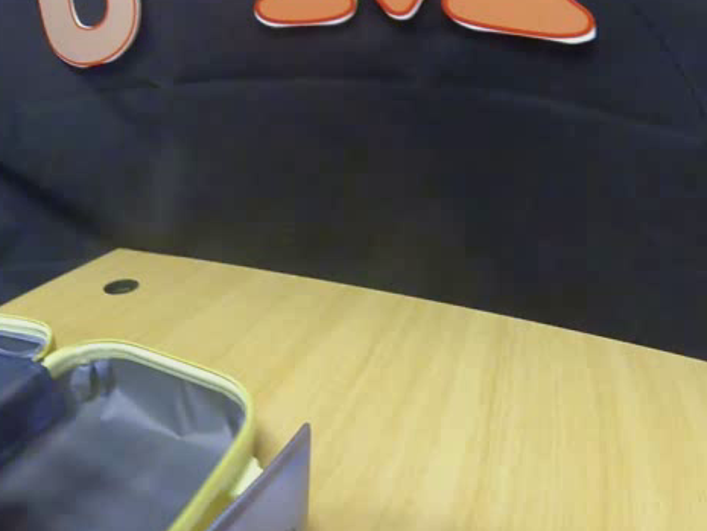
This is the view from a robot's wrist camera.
Q1. Is the surface at (355, 384) more in the foreground than the surface at (37, 151)? Reply YES or NO.
A1. YES

Q2. I need the actual distance from the surface at (320, 399) to the surface at (355, 384), not the on-screen one.
A2. approximately 4.3cm

Q3. How far would I have to move to get from the surface at (37, 151) to the surface at (3, 340) in a straight line?
A3. approximately 47.7cm

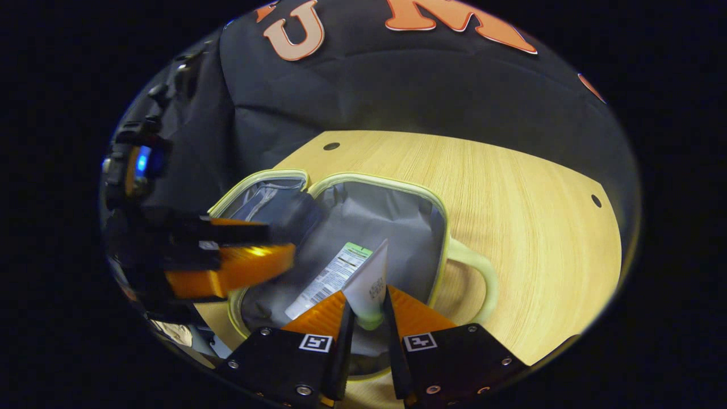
Q4. Is the white tube at pixel (369, 281) more in the foreground than the surface at (240, 110)? Reply YES or NO.
A4. YES

Q5. I need the actual distance from the surface at (469, 113) to the labelled tube at pixel (333, 275), not the on-screen one.
A5. approximately 49.6cm

Q6. How far would I have to move to get from the open suitcase at pixel (438, 210) to the surface at (430, 123) in a straight line?
A6. approximately 35.1cm

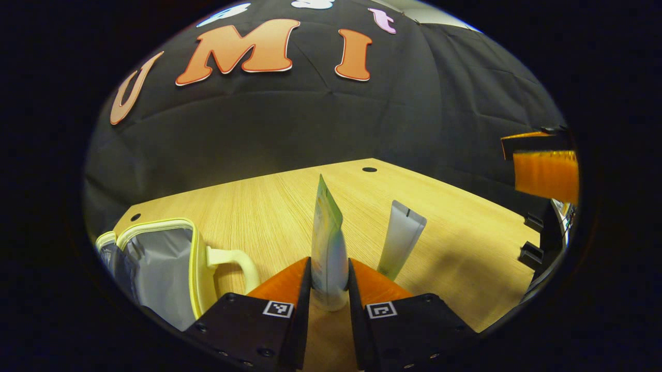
Q7. Is the surface at (363, 311) more in the foreground than the surface at (282, 278)? Reply YES or NO.
A7. YES

Q8. I need the actual distance from the surface at (270, 125) to the surface at (196, 167), not the on-screen one.
A8. approximately 14.2cm

Q9. How far would I have to move to get from the surface at (282, 278) to the surface at (363, 311) in a straight line?
A9. approximately 6.3cm

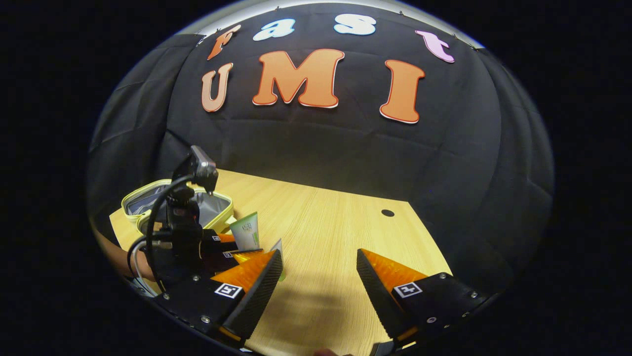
Q10. Is the surface at (345, 188) more in the foreground than the suitcase at pixel (215, 203)? Reply YES or NO.
A10. NO

Q11. I need the actual distance from the suitcase at pixel (215, 203) to the surface at (374, 108), not the on-screen one.
A11. approximately 65.1cm

Q12. How far would I have to move to get from the surface at (415, 249) to the surface at (345, 188) in a straight line?
A12. approximately 40.5cm

